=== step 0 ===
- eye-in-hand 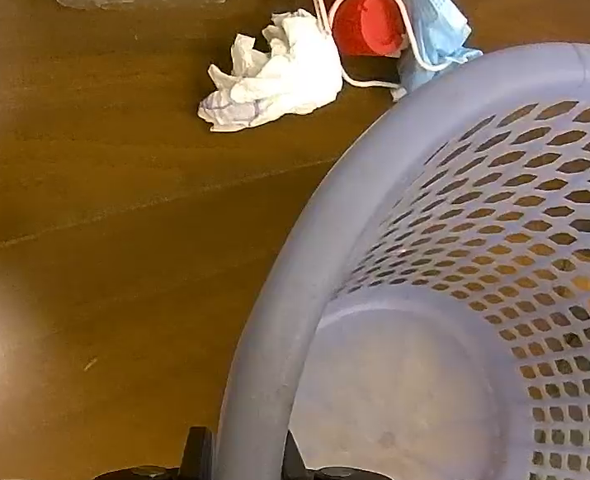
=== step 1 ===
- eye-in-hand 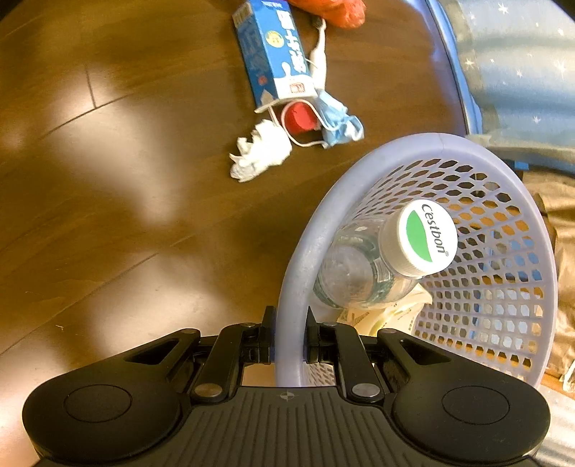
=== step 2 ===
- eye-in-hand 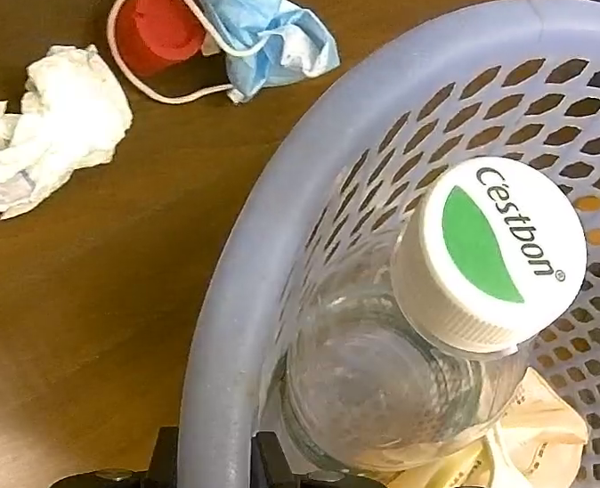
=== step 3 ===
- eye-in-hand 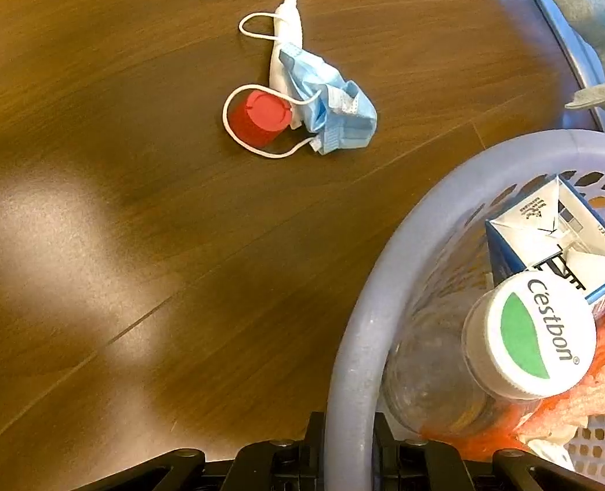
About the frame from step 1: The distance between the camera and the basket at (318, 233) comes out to 0.111 m.
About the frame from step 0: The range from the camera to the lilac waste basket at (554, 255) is 0.218 m.
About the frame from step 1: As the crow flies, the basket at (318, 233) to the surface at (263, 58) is 0.198 m.
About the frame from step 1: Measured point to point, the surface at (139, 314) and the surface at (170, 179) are 0.125 m apart.
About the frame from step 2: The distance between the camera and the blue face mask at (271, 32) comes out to 0.253 m.
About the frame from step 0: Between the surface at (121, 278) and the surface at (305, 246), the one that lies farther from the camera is the surface at (121, 278).
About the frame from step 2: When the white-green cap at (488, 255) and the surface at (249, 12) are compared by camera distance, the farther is the surface at (249, 12).
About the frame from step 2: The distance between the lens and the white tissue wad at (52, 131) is 0.206 m.
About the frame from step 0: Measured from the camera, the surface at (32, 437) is 0.229 m away.
